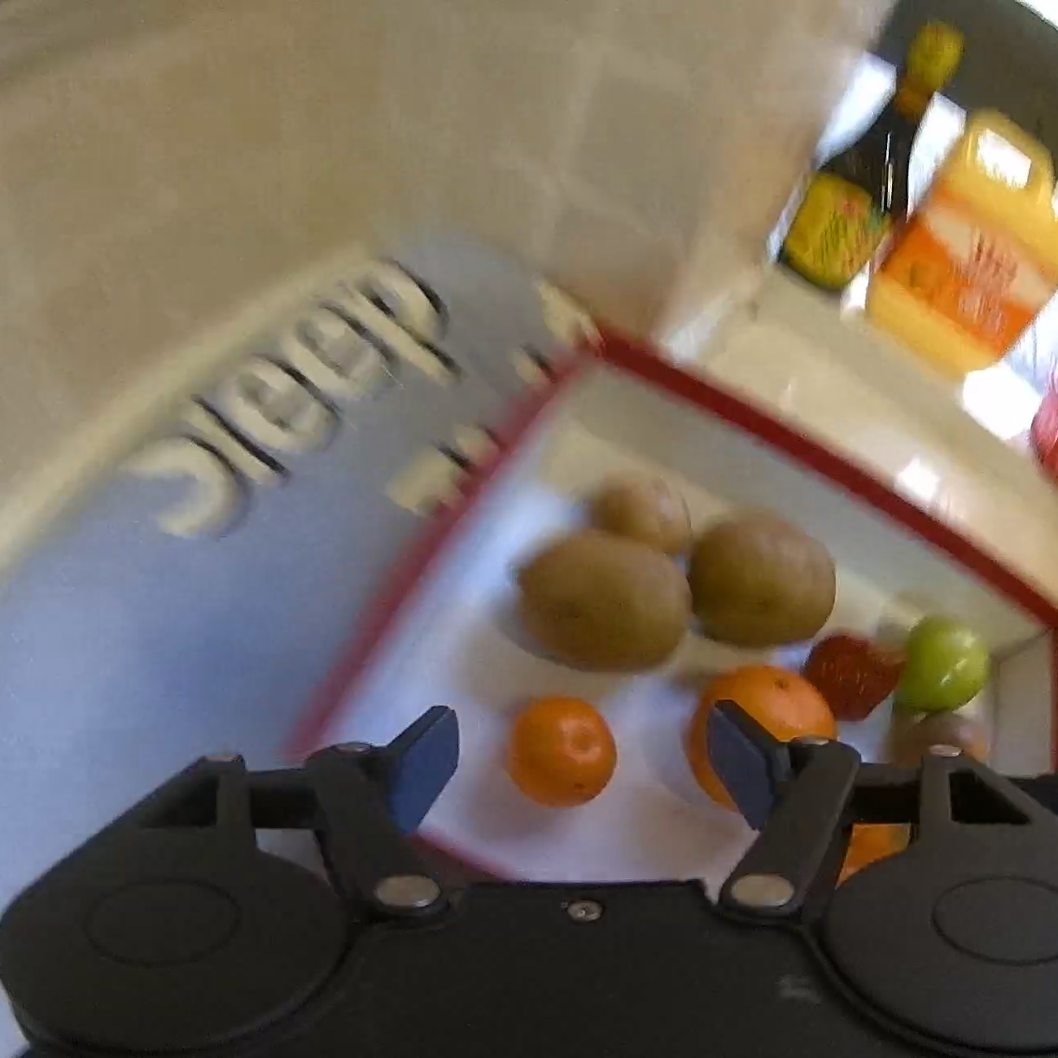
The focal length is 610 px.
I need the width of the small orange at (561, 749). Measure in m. 0.036
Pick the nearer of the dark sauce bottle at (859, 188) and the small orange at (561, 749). small orange
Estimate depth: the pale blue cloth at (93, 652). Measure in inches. 7.2
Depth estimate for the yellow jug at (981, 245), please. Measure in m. 0.355
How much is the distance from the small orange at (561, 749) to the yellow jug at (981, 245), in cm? 48.1
